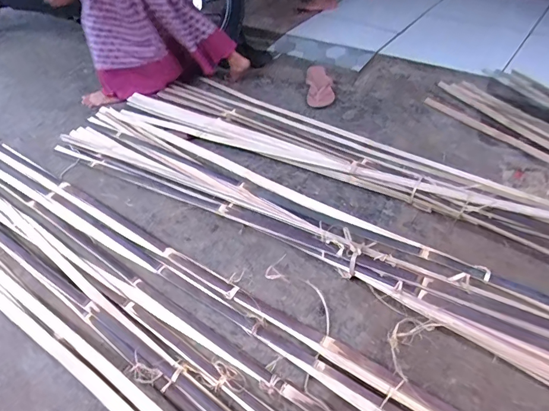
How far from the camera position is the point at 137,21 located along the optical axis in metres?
1.185

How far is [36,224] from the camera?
3.145 feet

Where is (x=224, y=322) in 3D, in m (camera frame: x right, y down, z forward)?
(-0.093, 0.218, 0.749)

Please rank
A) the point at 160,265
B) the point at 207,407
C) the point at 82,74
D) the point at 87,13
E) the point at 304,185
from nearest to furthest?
the point at 207,407
the point at 160,265
the point at 304,185
the point at 87,13
the point at 82,74

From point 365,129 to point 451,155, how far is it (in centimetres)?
26.6

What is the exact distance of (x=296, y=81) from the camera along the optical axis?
4.639 feet

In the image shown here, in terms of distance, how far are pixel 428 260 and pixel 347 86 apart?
819 mm

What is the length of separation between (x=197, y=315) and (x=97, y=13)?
3.068ft

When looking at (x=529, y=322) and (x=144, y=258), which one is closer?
(x=529, y=322)

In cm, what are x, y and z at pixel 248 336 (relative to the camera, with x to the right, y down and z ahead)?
(-4.8, 23.7, 72.5)

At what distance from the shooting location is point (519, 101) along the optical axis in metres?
1.193

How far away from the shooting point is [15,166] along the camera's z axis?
114.7 centimetres

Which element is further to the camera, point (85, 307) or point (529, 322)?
point (85, 307)

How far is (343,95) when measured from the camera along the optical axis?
1.347 meters

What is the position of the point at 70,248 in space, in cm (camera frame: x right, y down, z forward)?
(-46.0, 9.7, 90.4)

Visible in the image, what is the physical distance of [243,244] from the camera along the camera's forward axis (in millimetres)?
890

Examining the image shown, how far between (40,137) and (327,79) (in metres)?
0.953

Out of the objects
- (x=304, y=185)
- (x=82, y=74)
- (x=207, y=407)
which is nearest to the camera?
(x=207, y=407)

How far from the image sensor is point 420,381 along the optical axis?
0.656 metres

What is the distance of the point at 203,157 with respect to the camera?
3.525 feet

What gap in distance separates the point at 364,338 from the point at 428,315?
121mm

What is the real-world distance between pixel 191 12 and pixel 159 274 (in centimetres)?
84.8

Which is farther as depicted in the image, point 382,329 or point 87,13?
point 87,13
